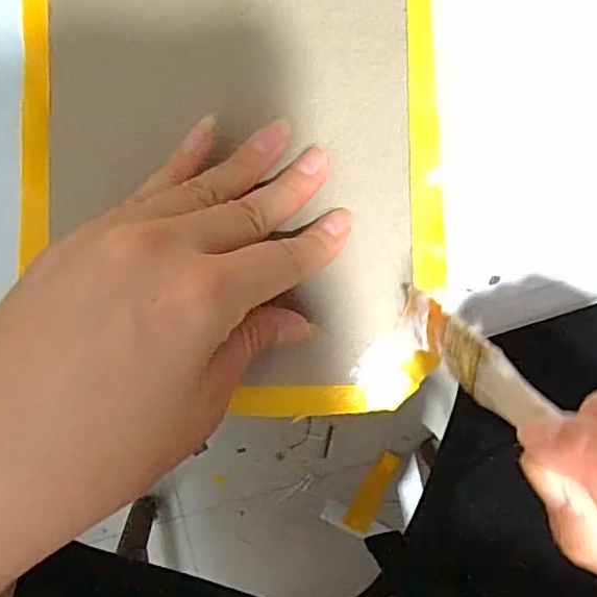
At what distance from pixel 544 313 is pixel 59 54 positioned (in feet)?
0.759

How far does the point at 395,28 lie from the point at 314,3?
0.036m

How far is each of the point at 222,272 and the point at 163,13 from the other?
0.442ft

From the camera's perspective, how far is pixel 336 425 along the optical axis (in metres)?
0.964

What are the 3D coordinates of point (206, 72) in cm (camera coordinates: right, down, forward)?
(-3.8, -9.5, 24.1)

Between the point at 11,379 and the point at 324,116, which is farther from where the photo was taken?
the point at 324,116

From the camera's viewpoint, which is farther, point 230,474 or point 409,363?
point 230,474

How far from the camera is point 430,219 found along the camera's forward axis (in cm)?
24.1

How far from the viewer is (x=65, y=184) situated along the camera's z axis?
0.768 feet

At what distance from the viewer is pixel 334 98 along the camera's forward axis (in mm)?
241

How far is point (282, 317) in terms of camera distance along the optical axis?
0.730 ft

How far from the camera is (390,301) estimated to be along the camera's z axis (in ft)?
0.784

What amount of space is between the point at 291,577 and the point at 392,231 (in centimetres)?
83.3

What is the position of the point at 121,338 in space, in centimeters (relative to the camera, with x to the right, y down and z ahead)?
(-4.7, 1.0, 15.8)

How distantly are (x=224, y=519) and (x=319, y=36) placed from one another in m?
0.844

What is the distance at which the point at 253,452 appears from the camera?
3.137 feet

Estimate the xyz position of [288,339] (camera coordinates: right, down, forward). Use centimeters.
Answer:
(-0.4, 1.5, 22.4)

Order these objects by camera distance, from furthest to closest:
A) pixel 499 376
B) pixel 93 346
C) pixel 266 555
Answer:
pixel 266 555 → pixel 499 376 → pixel 93 346

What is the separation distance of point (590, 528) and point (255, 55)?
208 mm

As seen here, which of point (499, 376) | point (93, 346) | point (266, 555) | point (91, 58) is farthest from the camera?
point (266, 555)

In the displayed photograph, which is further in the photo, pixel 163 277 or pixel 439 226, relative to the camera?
pixel 439 226

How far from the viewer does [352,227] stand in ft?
0.786

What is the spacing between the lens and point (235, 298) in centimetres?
17.5
